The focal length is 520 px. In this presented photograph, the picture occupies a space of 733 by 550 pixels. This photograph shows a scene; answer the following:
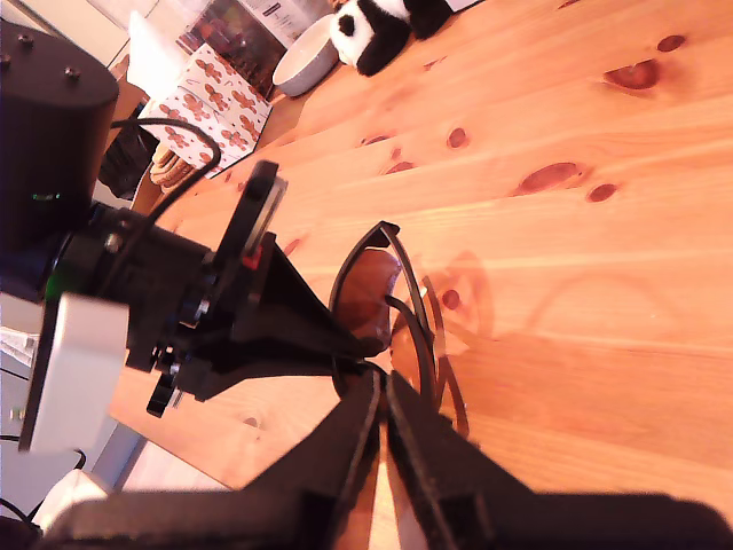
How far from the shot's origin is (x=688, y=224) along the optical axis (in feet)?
0.784

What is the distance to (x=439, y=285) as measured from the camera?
0.326 m

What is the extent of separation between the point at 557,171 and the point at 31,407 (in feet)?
0.939

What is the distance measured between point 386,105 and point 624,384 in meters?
0.380

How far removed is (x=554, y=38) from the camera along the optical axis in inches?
15.33

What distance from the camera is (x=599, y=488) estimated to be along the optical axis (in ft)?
0.670

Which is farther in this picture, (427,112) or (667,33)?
(427,112)

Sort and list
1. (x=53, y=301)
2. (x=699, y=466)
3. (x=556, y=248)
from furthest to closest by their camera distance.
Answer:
1. (x=556, y=248)
2. (x=53, y=301)
3. (x=699, y=466)

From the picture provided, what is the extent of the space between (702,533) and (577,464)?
17.8cm

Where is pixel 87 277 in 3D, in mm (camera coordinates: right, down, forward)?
(-123, 0, 224)

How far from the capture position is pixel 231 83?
71.1cm

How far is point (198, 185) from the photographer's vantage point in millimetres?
808

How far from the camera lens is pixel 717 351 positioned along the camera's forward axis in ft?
0.666

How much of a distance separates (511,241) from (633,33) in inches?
6.37

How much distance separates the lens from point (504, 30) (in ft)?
1.456

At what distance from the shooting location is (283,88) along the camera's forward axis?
713mm

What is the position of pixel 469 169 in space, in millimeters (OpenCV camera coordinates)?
(68, -78, 372)

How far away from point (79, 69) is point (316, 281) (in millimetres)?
247

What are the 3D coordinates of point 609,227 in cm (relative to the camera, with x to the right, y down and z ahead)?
(12.0, -2.6, 26.6)

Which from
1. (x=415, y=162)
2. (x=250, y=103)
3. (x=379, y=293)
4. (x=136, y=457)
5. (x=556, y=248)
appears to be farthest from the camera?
(x=250, y=103)

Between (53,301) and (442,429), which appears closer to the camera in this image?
(442,429)

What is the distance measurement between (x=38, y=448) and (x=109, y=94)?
135 millimetres

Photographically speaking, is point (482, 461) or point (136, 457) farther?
point (136, 457)
